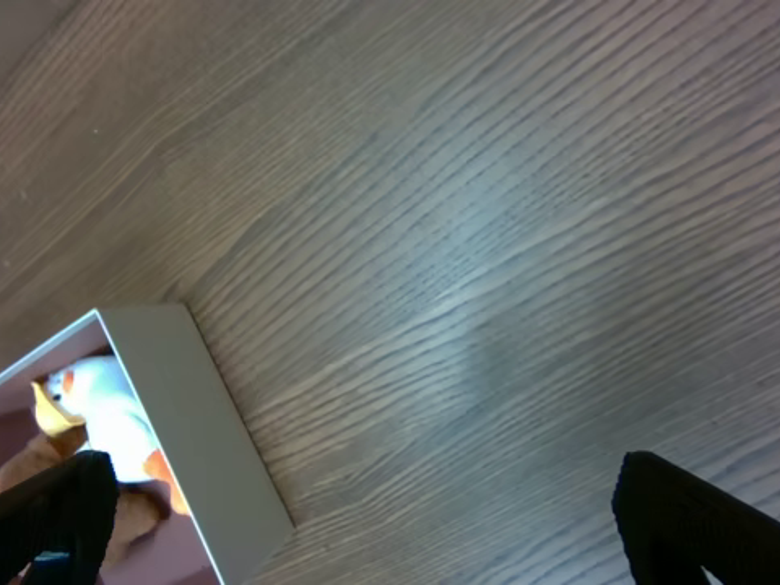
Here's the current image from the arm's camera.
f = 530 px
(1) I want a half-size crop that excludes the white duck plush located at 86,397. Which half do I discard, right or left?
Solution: left
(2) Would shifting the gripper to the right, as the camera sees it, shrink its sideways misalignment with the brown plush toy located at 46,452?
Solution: no
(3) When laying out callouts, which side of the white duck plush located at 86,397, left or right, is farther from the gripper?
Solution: left
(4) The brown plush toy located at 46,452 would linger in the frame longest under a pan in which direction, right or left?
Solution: left
